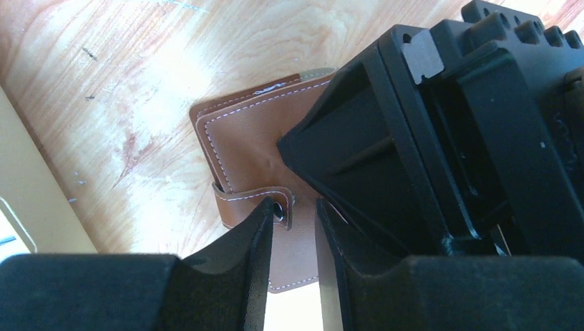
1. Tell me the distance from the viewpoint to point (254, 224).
4.2 inches.
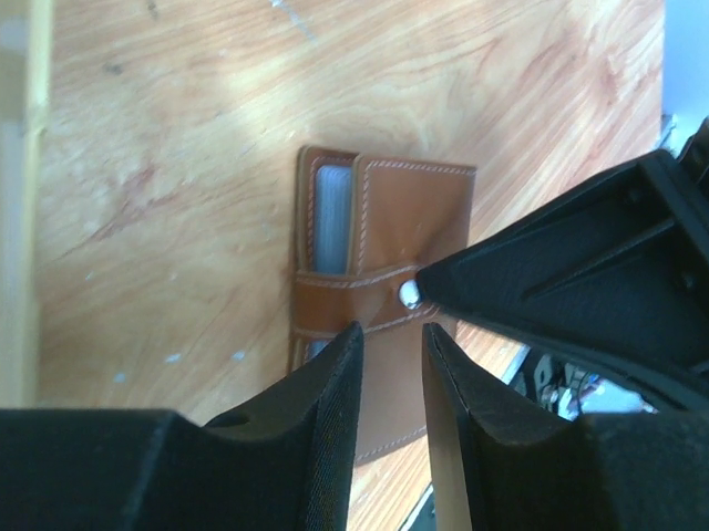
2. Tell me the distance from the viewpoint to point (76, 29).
4.2 inches.
